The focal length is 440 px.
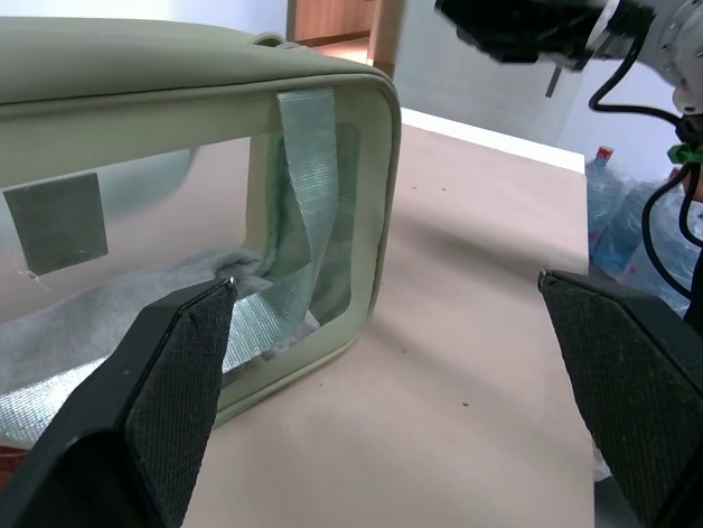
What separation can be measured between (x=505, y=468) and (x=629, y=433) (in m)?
0.16

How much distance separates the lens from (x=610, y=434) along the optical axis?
2.93 inches

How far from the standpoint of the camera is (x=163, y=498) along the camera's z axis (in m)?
0.06

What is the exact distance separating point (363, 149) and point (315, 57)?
53mm

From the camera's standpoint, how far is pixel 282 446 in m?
0.21

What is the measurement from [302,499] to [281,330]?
72 millimetres

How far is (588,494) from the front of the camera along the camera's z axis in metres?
0.21

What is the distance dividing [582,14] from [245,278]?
224 mm

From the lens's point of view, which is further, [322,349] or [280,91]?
[322,349]

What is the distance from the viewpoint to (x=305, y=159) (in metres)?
0.18

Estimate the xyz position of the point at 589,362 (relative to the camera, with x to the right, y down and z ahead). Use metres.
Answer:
(0.044, 0.018, 0.082)

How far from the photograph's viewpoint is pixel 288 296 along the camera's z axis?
0.20m

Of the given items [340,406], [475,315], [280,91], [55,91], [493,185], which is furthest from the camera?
[493,185]

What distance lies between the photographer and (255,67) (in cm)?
15.2

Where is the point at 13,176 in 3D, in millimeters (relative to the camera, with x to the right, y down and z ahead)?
(-89, -23, 117)

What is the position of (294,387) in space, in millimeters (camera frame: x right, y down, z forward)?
(-30, 65, 236)

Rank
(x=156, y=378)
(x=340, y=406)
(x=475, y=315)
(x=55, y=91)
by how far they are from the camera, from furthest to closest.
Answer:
(x=475, y=315) → (x=340, y=406) → (x=55, y=91) → (x=156, y=378)

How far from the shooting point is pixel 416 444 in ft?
0.71

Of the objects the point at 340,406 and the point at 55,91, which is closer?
the point at 55,91

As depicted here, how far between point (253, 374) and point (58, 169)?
129mm

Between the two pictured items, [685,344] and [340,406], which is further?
[340,406]

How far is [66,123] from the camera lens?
0.12 m

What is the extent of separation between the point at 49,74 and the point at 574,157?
27.57 inches
